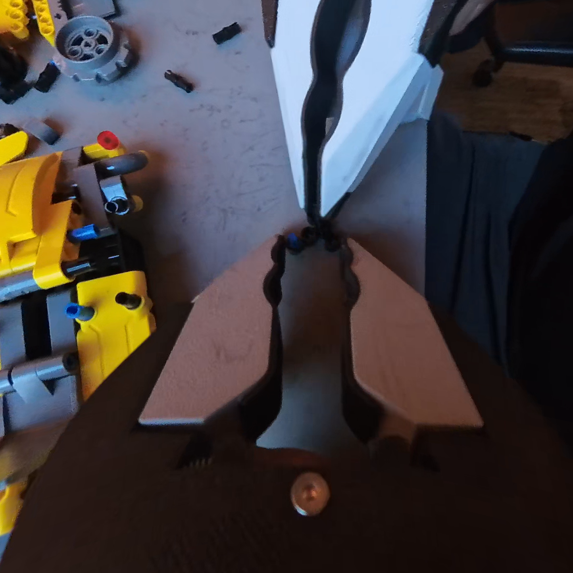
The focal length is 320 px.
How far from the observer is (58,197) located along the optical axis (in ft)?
0.44

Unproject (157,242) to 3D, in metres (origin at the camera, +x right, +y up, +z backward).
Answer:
(-0.061, 0.022, -0.161)

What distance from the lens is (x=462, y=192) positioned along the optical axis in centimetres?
24.5

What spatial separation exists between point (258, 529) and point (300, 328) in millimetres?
101

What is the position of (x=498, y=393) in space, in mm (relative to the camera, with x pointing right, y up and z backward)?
(46, -23, -66)

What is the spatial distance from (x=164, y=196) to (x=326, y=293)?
0.10 m

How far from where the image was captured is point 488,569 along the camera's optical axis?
42mm

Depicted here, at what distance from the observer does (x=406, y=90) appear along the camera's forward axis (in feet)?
0.32

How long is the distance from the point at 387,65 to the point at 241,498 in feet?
0.39

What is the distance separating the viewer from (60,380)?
0.12 m

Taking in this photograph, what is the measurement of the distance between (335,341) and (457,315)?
0.13 metres

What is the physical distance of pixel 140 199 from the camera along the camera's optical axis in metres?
0.15

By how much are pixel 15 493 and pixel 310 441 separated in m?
0.10

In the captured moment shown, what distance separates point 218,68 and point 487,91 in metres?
1.07

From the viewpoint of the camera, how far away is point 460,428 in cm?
6.1

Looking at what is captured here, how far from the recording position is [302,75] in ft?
0.38

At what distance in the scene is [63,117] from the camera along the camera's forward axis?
17.8 cm

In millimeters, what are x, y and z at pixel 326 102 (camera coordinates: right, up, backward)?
(17, 74, -124)
